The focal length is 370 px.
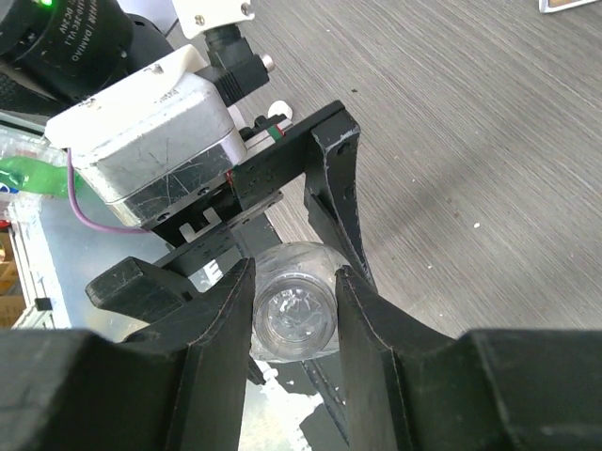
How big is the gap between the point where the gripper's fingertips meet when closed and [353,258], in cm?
7.2

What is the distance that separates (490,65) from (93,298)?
0.41m

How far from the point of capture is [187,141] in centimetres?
14.7

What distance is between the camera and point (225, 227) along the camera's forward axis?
203 millimetres

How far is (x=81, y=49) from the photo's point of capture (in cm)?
14.6

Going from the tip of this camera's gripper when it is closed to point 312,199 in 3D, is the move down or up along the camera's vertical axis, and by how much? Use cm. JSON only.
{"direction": "up", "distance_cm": 3.2}

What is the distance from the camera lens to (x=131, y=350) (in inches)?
1.66

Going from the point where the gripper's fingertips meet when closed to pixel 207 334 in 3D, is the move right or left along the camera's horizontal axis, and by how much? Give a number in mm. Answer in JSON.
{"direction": "left", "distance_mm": 17}

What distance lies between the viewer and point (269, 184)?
0.19 m

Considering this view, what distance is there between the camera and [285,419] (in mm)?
441

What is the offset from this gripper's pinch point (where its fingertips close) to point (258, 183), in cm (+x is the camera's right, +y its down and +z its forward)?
(-1.9, -3.8, 2.9)

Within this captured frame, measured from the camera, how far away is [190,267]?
0.711 ft

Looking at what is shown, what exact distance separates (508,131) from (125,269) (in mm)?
363

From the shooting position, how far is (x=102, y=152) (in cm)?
13.3

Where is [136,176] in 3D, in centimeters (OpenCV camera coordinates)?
(-6.4, -1.9, 14.2)

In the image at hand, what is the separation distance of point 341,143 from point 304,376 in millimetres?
348

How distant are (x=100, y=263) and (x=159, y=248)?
15.9 cm

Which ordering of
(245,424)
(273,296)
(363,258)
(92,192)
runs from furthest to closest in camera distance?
(92,192) → (245,424) → (363,258) → (273,296)

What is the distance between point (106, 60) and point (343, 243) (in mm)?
145

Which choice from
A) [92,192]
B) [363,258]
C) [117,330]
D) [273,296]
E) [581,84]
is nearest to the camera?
[273,296]

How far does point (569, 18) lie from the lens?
0.34 metres

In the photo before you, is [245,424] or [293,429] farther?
[245,424]

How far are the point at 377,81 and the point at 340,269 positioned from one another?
0.36 meters

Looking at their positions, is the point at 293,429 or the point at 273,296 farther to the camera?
the point at 293,429

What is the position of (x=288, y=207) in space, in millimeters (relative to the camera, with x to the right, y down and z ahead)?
(-18, -23, 477)

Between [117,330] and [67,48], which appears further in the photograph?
[117,330]

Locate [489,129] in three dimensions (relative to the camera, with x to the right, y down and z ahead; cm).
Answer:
(18.8, -9.7, 36.8)
